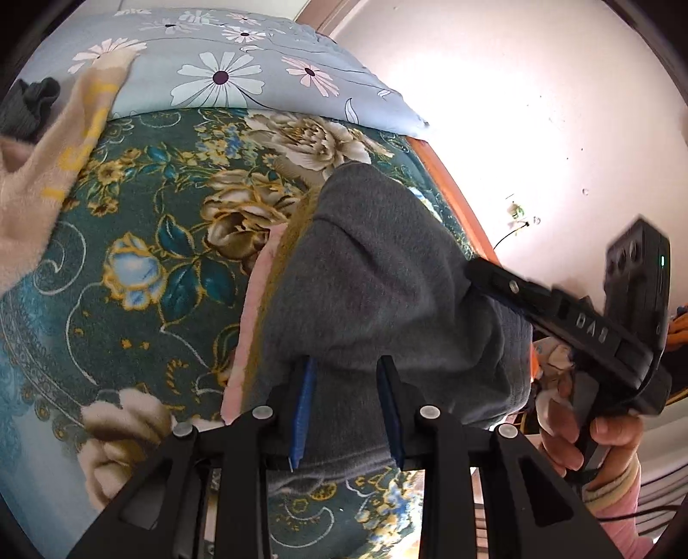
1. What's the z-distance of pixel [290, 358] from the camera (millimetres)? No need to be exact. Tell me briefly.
Close to 117 mm.
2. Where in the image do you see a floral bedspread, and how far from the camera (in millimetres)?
[142, 240], 218 mm
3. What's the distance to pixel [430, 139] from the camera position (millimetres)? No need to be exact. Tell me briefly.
I'd estimate 775 mm.
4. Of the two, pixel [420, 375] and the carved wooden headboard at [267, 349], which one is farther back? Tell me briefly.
I don't see the carved wooden headboard anywhere in the frame.
